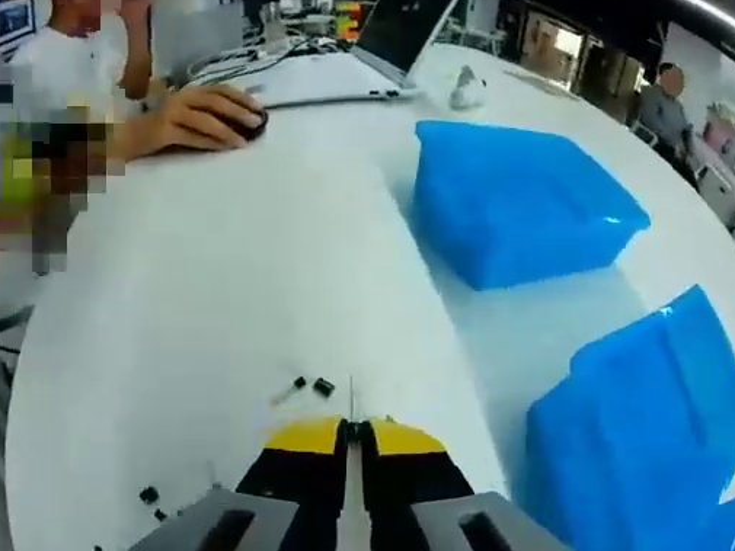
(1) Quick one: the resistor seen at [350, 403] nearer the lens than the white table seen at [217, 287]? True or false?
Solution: true
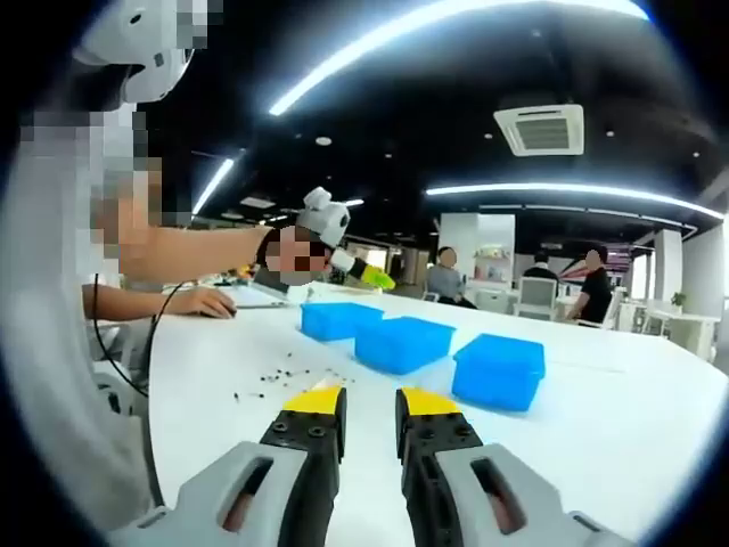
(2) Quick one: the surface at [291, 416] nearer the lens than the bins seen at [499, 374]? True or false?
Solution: true
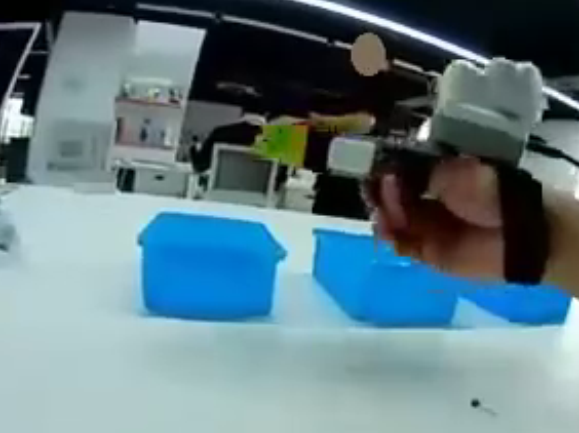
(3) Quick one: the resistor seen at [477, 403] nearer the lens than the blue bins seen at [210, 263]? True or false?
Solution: true
